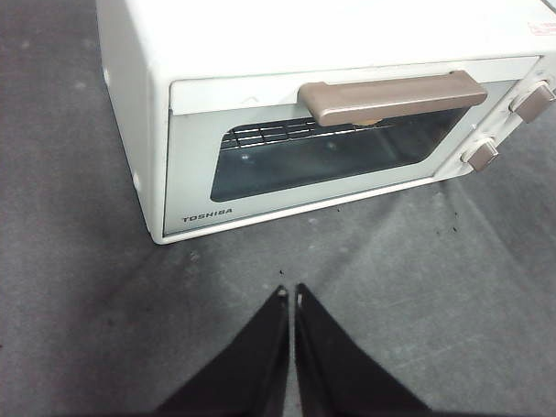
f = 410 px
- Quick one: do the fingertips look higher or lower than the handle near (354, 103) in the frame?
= lower
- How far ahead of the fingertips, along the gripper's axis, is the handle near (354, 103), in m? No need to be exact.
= 0.13
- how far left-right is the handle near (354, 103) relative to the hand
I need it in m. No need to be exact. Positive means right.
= 0.04
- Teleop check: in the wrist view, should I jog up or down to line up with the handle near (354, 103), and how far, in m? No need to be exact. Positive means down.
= -0.04
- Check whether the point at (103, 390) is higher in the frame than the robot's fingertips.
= no
